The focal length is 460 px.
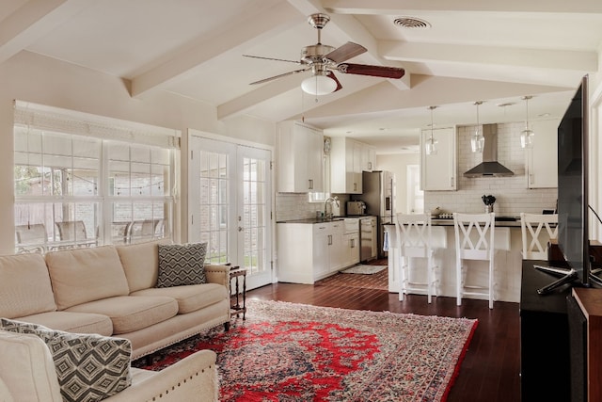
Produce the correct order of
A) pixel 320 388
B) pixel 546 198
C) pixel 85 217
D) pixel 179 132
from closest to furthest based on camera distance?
pixel 320 388 < pixel 85 217 < pixel 179 132 < pixel 546 198

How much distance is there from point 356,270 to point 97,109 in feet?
16.9

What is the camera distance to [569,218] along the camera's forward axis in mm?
2424

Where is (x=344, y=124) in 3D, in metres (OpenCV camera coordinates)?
(0.70, -1.22, 7.33)

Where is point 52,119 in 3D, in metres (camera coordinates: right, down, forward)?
(-2.06, -0.68, 3.81)

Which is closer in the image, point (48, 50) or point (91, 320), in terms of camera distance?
point (91, 320)

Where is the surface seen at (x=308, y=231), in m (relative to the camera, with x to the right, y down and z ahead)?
(0.12, 0.45, 6.81)

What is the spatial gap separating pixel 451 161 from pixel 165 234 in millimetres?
4805

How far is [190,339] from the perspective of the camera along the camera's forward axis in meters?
4.06

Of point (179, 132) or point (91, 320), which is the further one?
point (179, 132)

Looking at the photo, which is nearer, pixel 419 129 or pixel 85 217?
pixel 85 217

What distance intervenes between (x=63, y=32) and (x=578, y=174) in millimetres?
3620

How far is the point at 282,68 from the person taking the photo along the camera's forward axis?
5195mm

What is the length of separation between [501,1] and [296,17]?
152 cm

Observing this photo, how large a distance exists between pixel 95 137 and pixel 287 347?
8.33 feet

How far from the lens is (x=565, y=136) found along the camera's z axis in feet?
8.68

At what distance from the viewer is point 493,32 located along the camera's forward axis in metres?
3.99

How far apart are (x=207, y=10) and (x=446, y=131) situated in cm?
502

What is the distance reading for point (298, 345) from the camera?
3.79 meters

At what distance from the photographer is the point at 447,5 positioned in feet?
10.8

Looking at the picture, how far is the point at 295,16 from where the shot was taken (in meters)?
3.70

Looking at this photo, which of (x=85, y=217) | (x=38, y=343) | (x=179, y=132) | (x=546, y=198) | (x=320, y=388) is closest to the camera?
(x=38, y=343)

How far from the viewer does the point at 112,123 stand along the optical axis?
4324 millimetres
